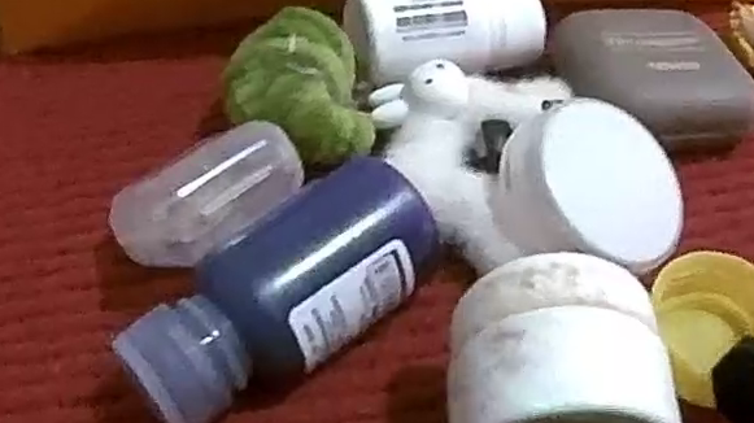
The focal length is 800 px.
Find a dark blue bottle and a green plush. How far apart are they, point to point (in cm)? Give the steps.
Dark blue bottle: pixel (299, 293), depth ≈ 13.6 cm
Green plush: pixel (299, 79), depth ≈ 17.5 cm
Gap across the image ≈ 4.7 cm
Depth gap = 17.5 - 13.6 = 3.9 cm
Straight-line distance = sqrt(gap across the image^2 + depth gap^2) = sqrt(4.7^2 + 3.9^2) = 6.1 cm
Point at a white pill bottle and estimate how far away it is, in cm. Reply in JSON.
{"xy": [448, 24], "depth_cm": 19.3}
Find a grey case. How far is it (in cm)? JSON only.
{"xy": [656, 79], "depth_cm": 19.4}
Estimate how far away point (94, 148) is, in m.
0.191
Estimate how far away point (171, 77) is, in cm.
21.3
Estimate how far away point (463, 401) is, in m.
0.122
